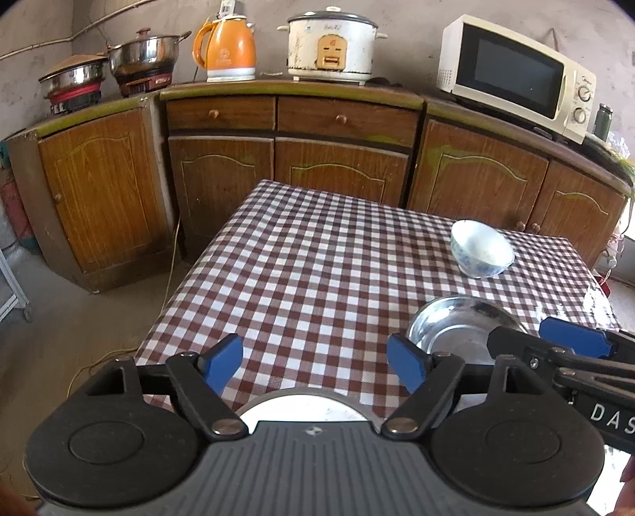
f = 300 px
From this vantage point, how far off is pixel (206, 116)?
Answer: 28.9 inches
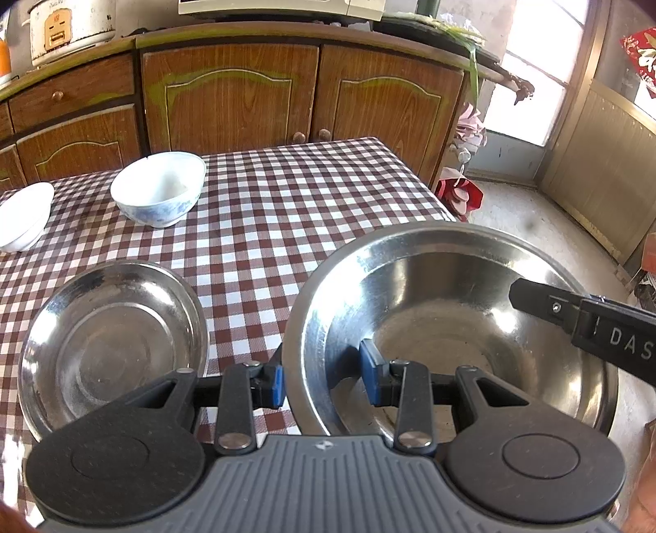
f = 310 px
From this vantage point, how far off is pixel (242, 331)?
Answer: 10.9 inches
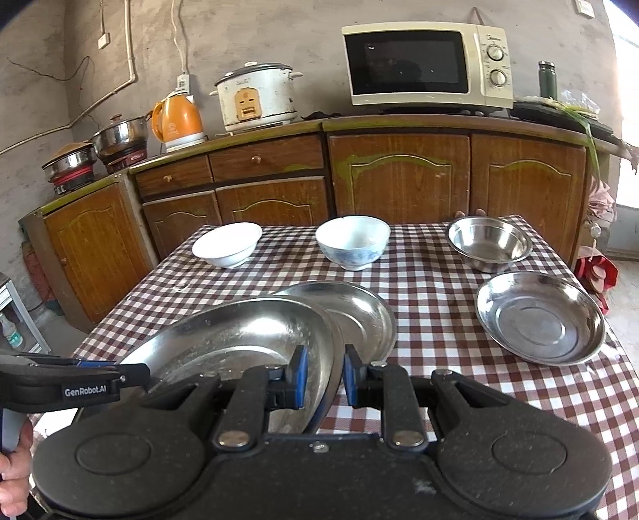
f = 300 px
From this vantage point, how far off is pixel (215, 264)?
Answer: 22.5 inches
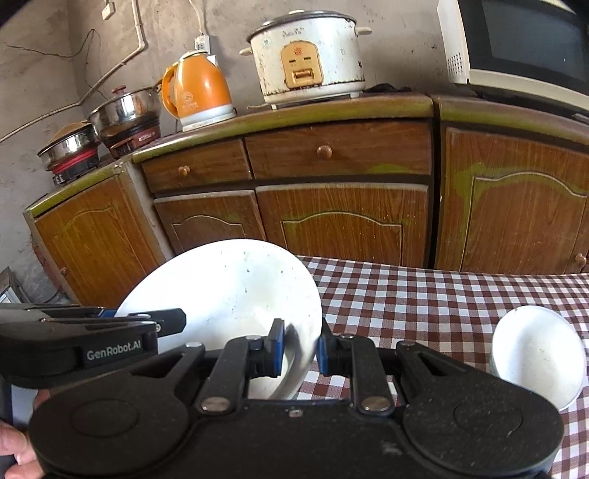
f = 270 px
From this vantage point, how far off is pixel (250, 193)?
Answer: 23.3 inches
